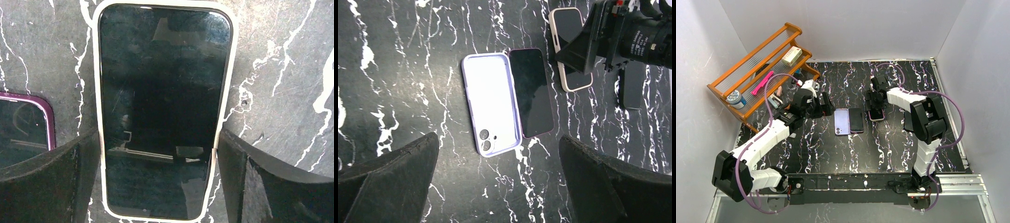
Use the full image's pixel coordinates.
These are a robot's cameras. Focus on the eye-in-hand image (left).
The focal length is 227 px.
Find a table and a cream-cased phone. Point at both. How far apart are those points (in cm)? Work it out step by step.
Table: at (304, 41), depth ≈ 12.7 cm
Cream-cased phone: at (166, 108), depth ≈ 13.4 cm
Difference in the image plane ≈ 8.7 cm
Depth difference = 13.4 - 12.7 = 0.7 cm
Total distance = sqrt(difference in the image plane^2 + depth difference^2) = sqrt(8.7^2 + 0.7^2) = 8.7 cm
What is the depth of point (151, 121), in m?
0.14
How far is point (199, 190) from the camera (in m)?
0.16
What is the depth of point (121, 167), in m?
0.15
